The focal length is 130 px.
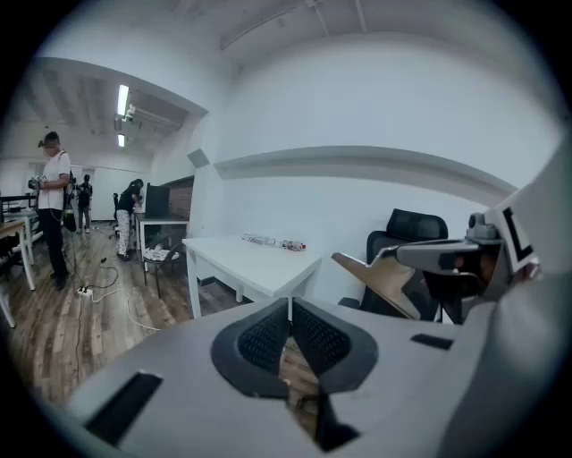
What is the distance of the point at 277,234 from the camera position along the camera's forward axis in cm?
113.3

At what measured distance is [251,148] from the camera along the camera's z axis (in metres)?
1.05

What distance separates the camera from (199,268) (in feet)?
4.92

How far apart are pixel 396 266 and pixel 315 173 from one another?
0.92 meters

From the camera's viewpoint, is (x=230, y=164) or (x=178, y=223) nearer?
(x=230, y=164)

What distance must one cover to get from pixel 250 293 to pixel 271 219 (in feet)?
2.74

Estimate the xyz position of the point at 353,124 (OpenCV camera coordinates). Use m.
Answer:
(0.410, -0.644, 0.660)

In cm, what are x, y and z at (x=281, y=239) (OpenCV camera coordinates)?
(-4.2, 8.6, 111.2)

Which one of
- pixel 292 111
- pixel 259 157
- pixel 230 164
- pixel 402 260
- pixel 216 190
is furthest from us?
pixel 216 190

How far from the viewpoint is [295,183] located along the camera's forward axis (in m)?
1.03

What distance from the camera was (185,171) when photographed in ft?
6.16

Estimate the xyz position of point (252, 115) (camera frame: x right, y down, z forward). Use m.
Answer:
(-0.331, -1.087, 1.051)

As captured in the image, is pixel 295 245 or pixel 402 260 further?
pixel 295 245

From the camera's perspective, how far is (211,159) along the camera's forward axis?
1312mm

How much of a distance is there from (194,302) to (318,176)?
4.565ft

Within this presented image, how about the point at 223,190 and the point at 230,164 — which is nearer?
the point at 230,164

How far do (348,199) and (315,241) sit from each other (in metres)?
0.38

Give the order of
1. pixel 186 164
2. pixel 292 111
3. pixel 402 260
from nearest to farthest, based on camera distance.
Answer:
1. pixel 402 260
2. pixel 292 111
3. pixel 186 164

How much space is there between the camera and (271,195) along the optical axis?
1151mm

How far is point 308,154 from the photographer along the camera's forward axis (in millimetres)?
912

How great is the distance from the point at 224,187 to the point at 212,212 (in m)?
0.33

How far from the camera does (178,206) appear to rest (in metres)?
2.32

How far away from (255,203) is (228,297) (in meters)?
1.10
